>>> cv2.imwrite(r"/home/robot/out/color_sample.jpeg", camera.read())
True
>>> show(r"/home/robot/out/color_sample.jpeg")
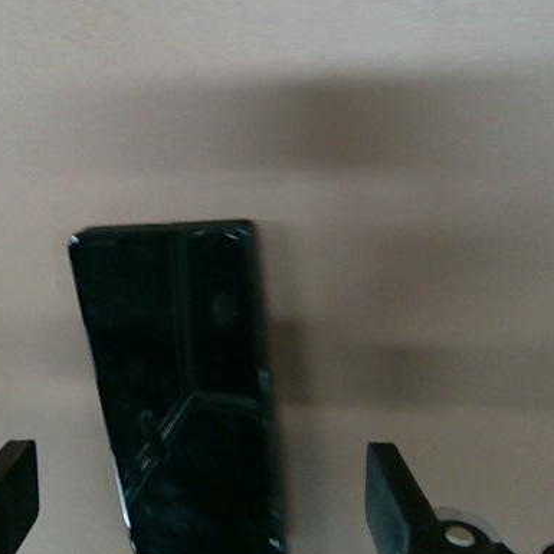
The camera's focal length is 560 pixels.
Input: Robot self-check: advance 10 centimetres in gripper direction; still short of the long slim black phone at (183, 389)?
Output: no
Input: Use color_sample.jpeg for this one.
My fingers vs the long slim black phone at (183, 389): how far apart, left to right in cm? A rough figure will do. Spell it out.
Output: one centimetre to the left
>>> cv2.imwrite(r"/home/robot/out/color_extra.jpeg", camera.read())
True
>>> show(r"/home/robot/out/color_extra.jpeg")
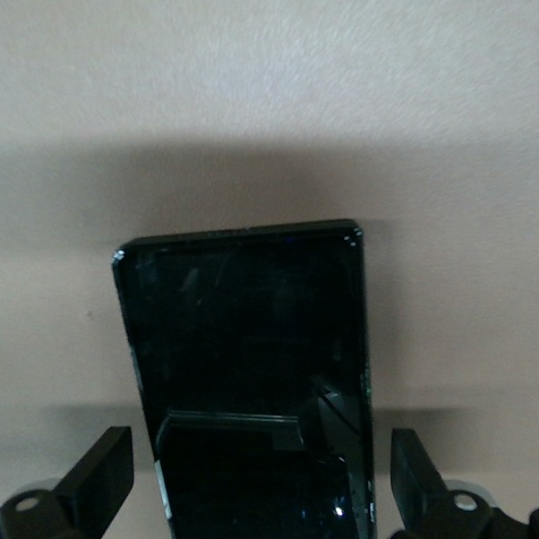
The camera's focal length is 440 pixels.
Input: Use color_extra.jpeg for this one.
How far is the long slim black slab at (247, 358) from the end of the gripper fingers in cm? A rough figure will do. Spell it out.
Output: five centimetres
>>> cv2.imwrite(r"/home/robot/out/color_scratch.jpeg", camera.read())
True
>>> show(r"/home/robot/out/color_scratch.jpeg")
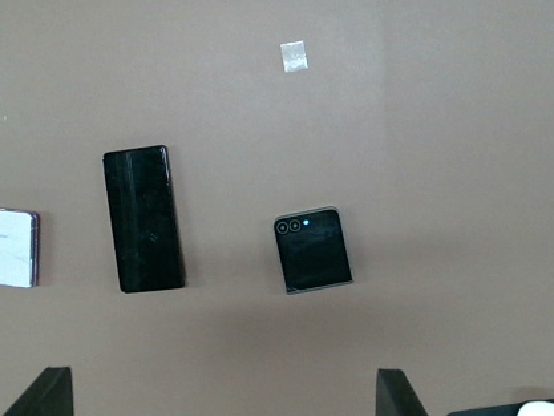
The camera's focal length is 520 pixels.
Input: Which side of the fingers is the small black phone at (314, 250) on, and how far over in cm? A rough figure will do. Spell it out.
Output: seven centimetres to the right
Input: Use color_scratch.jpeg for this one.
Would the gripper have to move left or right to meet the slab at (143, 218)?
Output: left
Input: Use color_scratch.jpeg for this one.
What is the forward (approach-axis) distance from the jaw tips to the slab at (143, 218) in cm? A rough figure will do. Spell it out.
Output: forty centimetres
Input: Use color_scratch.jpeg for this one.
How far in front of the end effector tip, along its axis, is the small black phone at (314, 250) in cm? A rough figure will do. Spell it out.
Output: thirty-eight centimetres
